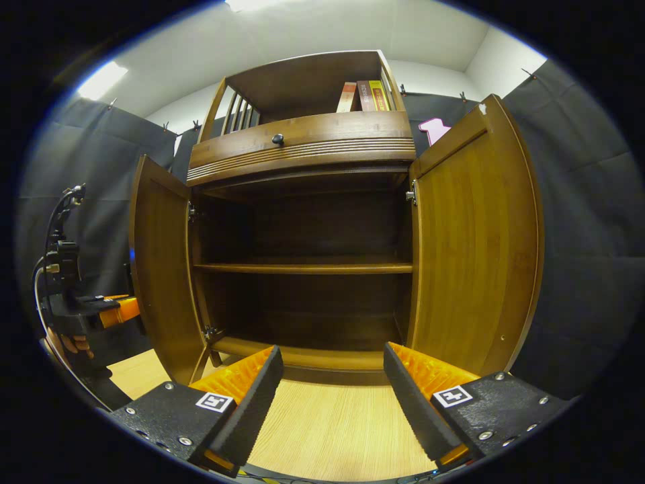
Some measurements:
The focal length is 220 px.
Q1. How far is it from pixel (x=470, y=314) over to pixel (x=353, y=394)?
A) 614 mm
B) 410 mm
C) 273 mm
D) 920 mm
A1. B) 410 mm

Q2. Let me know the depth of pixel (x=204, y=304).
A) 1803 mm
B) 3468 mm
C) 487 mm
D) 937 mm
A2. C) 487 mm

Q3. What distance separates pixel (x=324, y=380) from the camera?
A) 467 mm
B) 1217 mm
C) 754 mm
A3. A) 467 mm

Q4. Can you estimate how far pixel (x=465, y=226) is from pixel (x=204, y=304)?
A) 396 mm
B) 591 mm
A4. B) 591 mm

Q5. What is the depth value of pixel (x=465, y=226)?
A) 201 mm
B) 426 mm
A5. A) 201 mm

